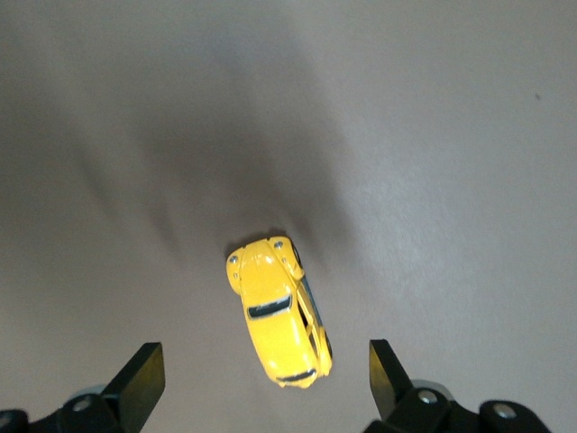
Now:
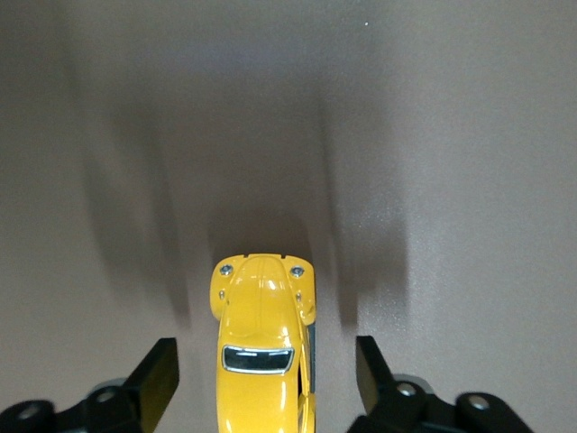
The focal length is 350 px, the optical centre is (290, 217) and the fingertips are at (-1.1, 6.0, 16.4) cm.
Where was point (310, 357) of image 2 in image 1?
[310, 302]
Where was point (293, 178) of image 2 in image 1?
[259, 186]
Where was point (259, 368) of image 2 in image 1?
[272, 312]
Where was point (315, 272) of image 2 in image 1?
[292, 242]
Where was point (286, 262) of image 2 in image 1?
[270, 242]
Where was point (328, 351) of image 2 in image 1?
[319, 293]
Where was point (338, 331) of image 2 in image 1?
[320, 278]
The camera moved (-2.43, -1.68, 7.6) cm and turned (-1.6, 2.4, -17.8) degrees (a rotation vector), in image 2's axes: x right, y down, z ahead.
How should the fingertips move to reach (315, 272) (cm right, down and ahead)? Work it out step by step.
In image 1: (292, 242)
Lens distortion: small
Corrected for the turn = (292, 242) rotated by (1.6, -2.4, 17.8) degrees = (271, 230)
Disparity in x = 271 − 315 = -44 px
Pixels from centre = 271 − 290 = -19 px
Depth = (focal length × move right − pixels from centre × move ahead) ÷ disparity = (350 × (-2.43) − (-19) × 7.6) ÷ (-44) = (-850.5 − (-144.4)) ÷ (-44) = -706.1 ÷ (-44) = 16.0 cm
Right of the camera = (x − centre x) × depth ÷ focal length = (315 − 290) × 16.0 ÷ 350 = 1.1 cm
Down from the camera = (y − centre y) × depth ÷ focal length = (272 − 217) × 16.0 ÷ 350 = 2.5 cm
Offset = (right, down, depth) − fingertips = (1.1, 2.5, 16.0) − (-1.1, 6.0, 16.4) = (2.2, -3.5, -0.4) cm
Between the fingers? no
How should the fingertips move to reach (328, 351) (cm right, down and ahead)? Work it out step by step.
In image 1: (319, 293)
Lens distortion: small
Corrected for the turn = (319, 293) rotated by (1.6, -2.4, 17.8) degrees = (281, 286)
Disparity in y = 286 − 351 = -65 px
Pixels from centre = 286 − 217 = 69 px
Depth = (focal length × move down − pixels from centre × move ahead) ÷ disparity = (350 × (-1.68) − 69 × 7.6) ÷ (-65) = (-588 − 524.4) ÷ (-65) = -1112.4 ÷ (-65) = 17.1 cm
Right of the camera = (x − centre x) × depth ÷ focal length = (328 − 290) × 17.1 ÷ 350 = 1.9 cm
Down from the camera = (y − centre y) × depth ÷ focal length = (351 − 217) × 17.1 ÷ 350 = 6.5 cm
Offset = (right, down, depth) − fingertips = (1.9, 6.5, 17.1) − (-1.1, 6.0, 16.4) = (3.0, 0.5, 0.7) cm
Between the fingers? maybe
